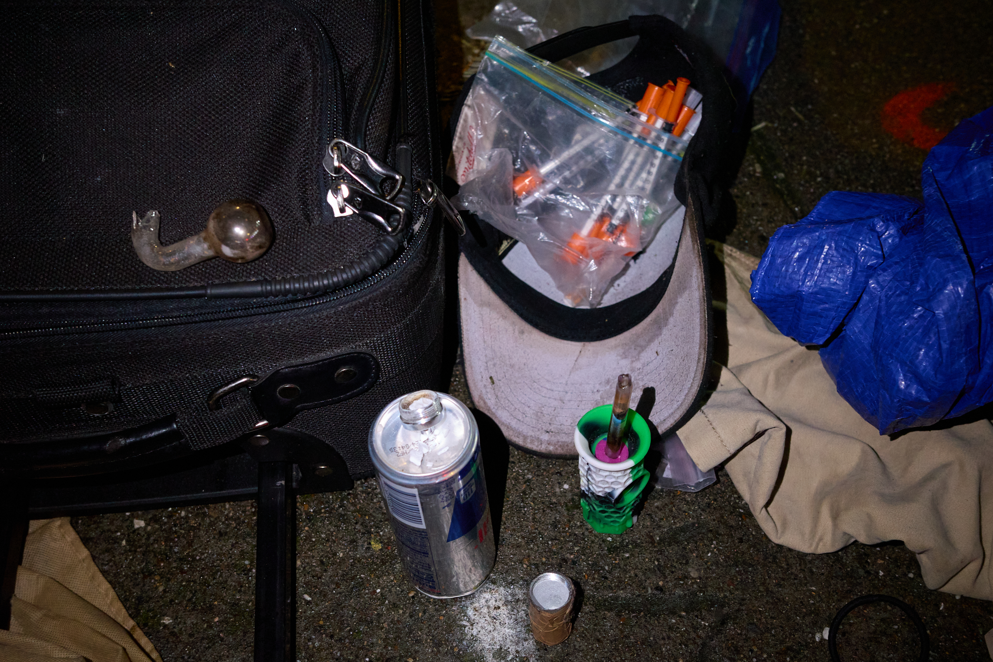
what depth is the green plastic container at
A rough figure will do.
22 inches
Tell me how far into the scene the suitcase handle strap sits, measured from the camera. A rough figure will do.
20 inches
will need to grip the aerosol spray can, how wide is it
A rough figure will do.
2 inches
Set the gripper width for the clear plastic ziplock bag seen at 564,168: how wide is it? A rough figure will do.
7 inches
